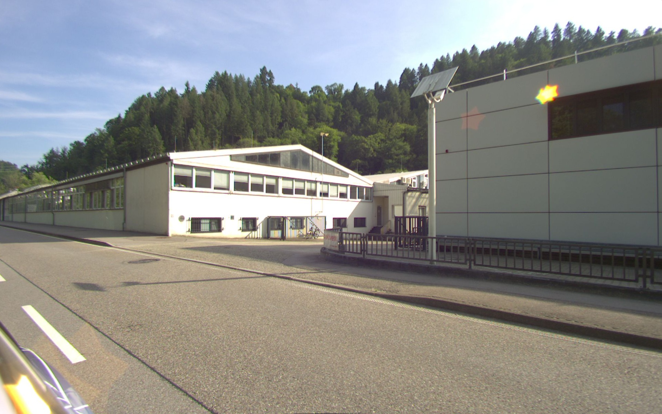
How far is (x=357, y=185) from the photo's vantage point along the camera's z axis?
3146 cm

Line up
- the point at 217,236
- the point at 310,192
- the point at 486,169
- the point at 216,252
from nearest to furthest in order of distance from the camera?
the point at 216,252 < the point at 486,169 < the point at 217,236 < the point at 310,192

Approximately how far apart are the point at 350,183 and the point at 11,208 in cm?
5795

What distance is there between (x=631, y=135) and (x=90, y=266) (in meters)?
17.0

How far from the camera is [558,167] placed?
12734mm

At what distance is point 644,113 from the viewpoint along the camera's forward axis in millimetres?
11324

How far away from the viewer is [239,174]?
2211 centimetres

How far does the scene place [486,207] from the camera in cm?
1436

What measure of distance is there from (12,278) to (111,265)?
2074 millimetres

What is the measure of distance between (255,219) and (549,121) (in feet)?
55.7

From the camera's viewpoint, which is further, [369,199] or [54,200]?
[54,200]

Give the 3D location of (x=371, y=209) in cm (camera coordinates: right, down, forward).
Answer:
(442, 37, 3332)

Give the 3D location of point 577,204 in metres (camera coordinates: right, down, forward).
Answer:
(9.01, -0.04, 12.33)

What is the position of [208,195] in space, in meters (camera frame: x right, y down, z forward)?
(-6.97, -0.60, 20.41)

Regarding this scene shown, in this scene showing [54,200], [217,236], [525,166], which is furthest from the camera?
[54,200]

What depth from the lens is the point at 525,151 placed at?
1345 centimetres

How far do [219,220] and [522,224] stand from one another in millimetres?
16058

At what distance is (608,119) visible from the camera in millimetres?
11837

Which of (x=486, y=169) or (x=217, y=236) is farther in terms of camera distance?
(x=217, y=236)

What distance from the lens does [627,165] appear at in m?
11.5

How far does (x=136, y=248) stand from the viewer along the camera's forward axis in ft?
45.0

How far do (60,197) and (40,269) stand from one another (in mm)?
32344

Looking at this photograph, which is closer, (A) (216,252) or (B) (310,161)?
(A) (216,252)
